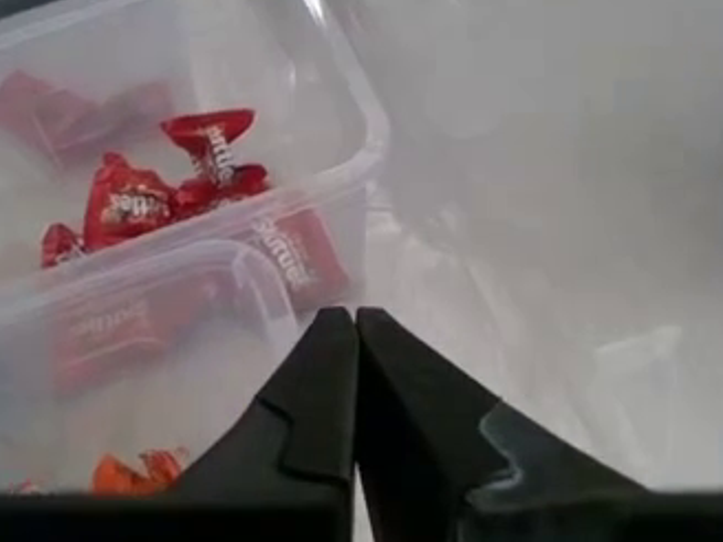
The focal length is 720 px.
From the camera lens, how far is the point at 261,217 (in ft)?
1.034

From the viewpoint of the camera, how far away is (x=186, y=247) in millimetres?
313

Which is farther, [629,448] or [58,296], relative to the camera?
[629,448]

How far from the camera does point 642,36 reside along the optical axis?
0.561 m

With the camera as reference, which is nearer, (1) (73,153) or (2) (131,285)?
(2) (131,285)

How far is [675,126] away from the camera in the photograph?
0.515m

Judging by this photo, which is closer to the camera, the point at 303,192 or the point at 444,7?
the point at 303,192

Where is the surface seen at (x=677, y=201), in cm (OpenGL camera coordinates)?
(20.5, 4.6, -48.5)

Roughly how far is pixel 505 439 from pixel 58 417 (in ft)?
1.411

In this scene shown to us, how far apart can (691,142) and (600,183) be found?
7.2 cm

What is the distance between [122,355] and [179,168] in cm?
15.3

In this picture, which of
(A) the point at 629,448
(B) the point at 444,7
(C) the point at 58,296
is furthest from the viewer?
(B) the point at 444,7

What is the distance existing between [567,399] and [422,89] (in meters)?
0.261

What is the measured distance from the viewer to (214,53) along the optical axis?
0.477 m

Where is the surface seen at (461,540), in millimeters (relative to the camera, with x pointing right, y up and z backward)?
(9, -24, -65)

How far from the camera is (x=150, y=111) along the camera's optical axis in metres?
0.520

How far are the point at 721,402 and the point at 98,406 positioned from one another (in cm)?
36.5

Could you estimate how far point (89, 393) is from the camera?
44.7 cm

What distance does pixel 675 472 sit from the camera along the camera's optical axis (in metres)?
0.401

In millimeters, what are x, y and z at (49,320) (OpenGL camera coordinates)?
(-144, -23, -320)

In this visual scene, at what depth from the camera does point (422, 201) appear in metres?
0.502

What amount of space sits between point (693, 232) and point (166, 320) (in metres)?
0.345

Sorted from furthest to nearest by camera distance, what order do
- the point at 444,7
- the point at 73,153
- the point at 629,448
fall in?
the point at 444,7 > the point at 73,153 > the point at 629,448
